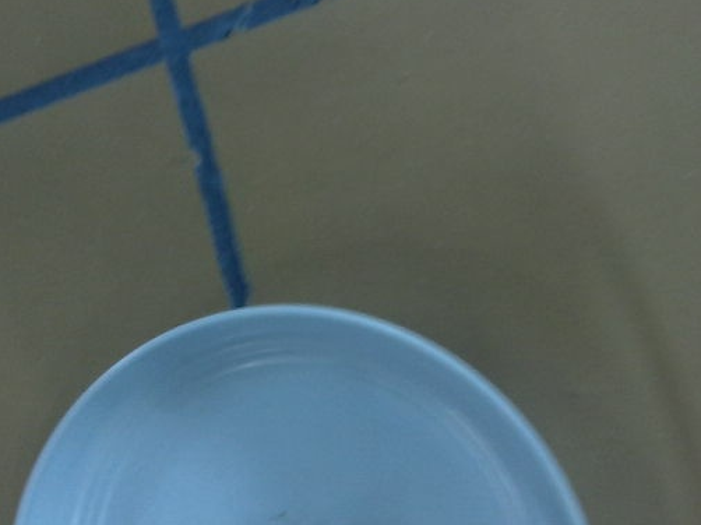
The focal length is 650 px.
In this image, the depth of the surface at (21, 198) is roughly 256 mm.
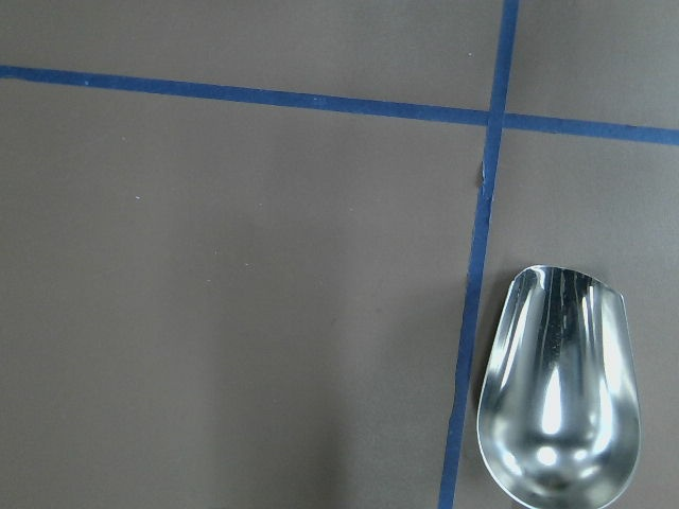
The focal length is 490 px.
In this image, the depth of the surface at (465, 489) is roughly 338 mm.
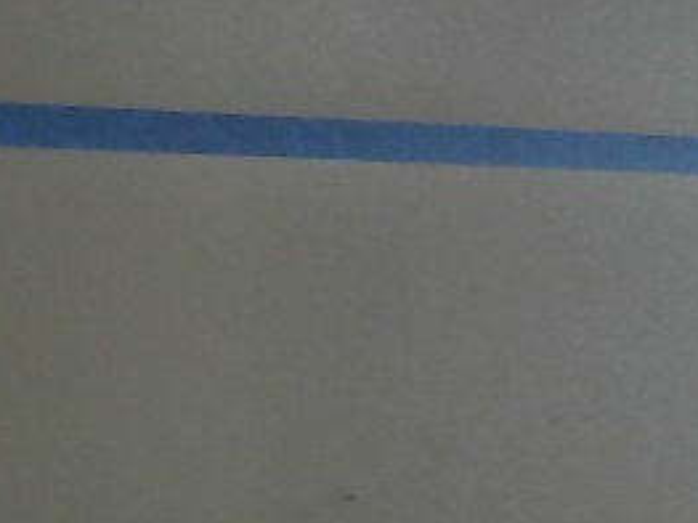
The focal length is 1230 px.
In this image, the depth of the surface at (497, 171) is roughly 307 mm.
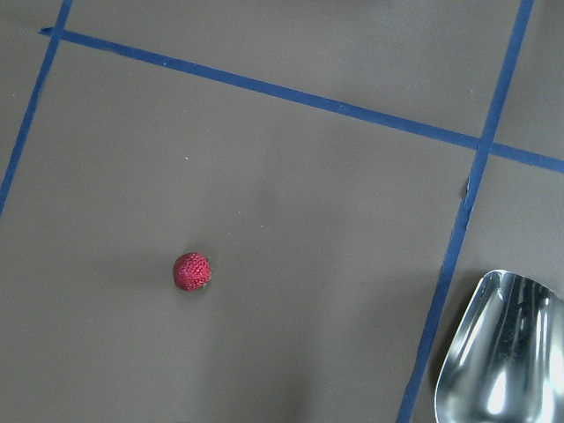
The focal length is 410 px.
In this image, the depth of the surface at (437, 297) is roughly 333 mm.
